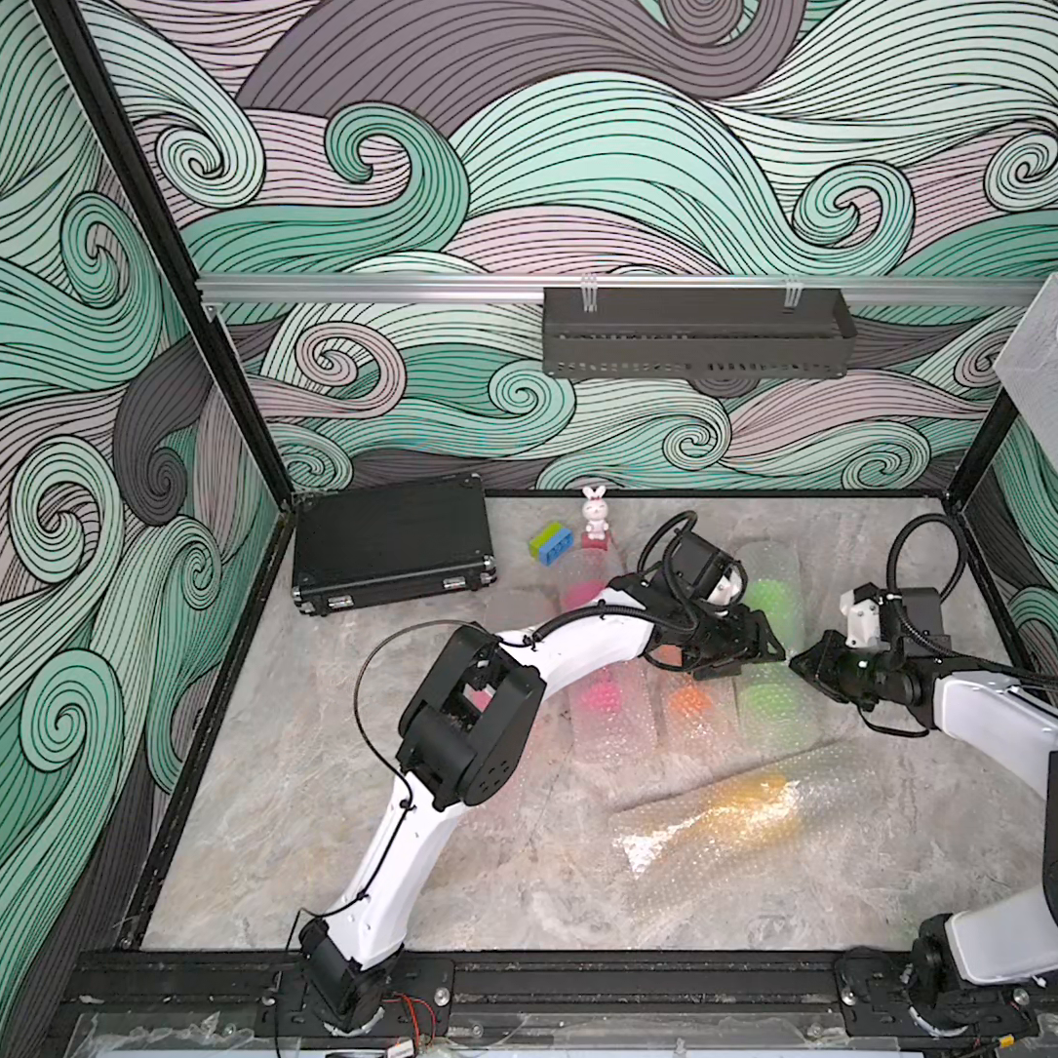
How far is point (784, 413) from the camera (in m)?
1.162
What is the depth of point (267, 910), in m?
0.806
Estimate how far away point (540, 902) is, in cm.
81.5
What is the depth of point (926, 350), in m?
1.075
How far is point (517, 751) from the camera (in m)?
0.589
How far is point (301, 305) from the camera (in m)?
1.009
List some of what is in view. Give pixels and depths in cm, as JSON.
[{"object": "yellow wine glass wrapped", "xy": [759, 806], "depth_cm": 79.5}, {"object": "bubble wrap of yellow glass", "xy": [820, 819], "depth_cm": 80.2}, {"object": "black hard case", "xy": [434, 530], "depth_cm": 121.9}, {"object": "green blue toy block", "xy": [549, 545], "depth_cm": 114.8}]
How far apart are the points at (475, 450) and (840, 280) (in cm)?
63.9
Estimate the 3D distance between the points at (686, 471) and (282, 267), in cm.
69.9
